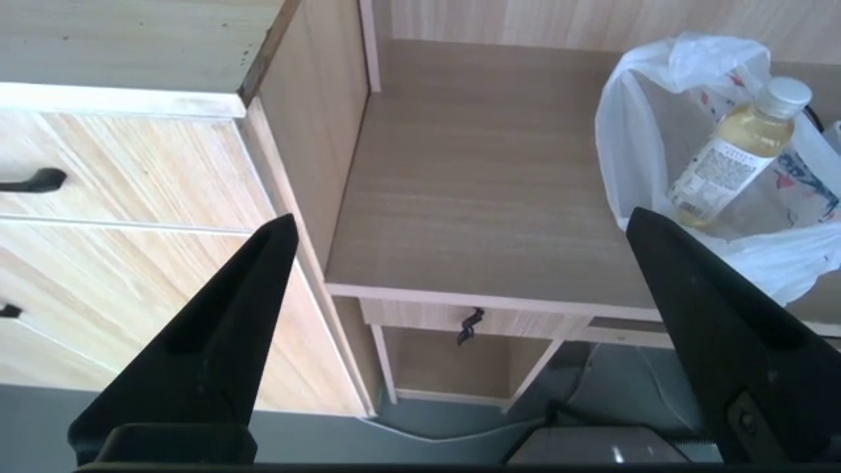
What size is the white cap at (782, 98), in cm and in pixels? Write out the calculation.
True size ≈ 3.7 cm
Endpoints: (768, 113), (799, 81)
Size in the image = √((799 - 768)² + (113 - 81)²) = 45 px
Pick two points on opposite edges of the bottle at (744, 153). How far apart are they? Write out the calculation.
True size ≈ 5.9 cm
Endpoints: (718, 127), (761, 171)
Size in the image = √((761 - 718)² + (171 - 127)²) = 62 px
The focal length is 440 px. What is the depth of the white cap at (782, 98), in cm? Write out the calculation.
Distance = focal length · true size / size in the image = 440 · 3.7 / 45 = 36.2 cm
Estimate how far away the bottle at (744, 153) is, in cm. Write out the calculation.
Distance = focal length · true size / size in the image = 440 · 5.9 / 62 = 41.9 cm
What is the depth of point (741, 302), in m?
0.089
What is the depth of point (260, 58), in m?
0.274
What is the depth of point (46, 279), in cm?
48.3
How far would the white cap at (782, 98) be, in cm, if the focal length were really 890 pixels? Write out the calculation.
Distance = focal length · true size / size in the image = 890 · 3.7 / 45 = 73.2 cm
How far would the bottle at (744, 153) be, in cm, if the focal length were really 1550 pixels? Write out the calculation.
Distance = focal length · true size / size in the image = 1550 · 5.9 / 62 = 147.5 cm
